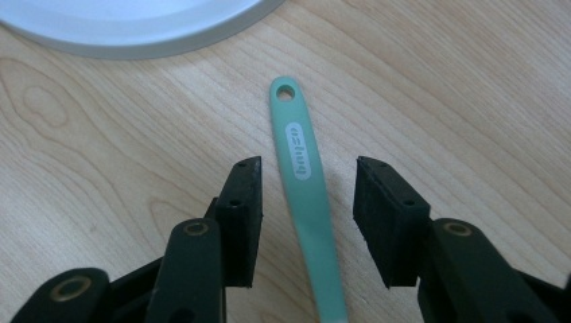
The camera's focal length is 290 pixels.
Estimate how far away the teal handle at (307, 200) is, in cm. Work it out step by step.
Real size ≈ 1.7 cm
Opposite edges: (288, 205), (327, 196)
Apparent size = √((327 - 288)² + (205 - 196)²) = 40 px
Depth = focal length · real size / apparent size = 290 · 1.7 / 40 = 12.3 cm
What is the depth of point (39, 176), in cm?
12.6
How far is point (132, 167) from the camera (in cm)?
12.8
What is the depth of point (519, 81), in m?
0.137
